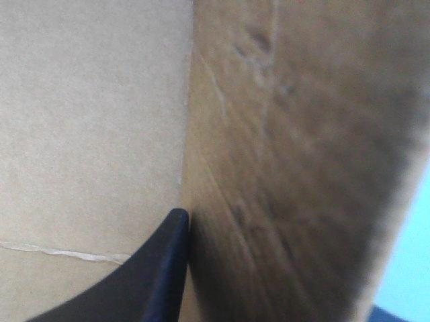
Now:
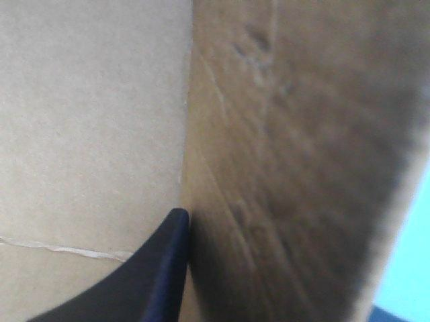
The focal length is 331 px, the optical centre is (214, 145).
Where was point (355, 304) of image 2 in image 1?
on the gripper
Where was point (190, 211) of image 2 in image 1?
moved
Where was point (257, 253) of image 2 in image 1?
on the gripper
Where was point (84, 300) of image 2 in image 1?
on the gripper
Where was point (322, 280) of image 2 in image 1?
on the gripper
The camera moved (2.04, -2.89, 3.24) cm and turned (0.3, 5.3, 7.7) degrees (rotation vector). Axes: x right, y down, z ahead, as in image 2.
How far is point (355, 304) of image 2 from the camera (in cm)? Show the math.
Match in image 1: it moves with the camera, so can't triangulate
Depth by eye ≈ 6.1 cm
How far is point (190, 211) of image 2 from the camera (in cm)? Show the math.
Match in image 1: it moved, so can't triangulate
Depth by eye ≈ 12.7 cm
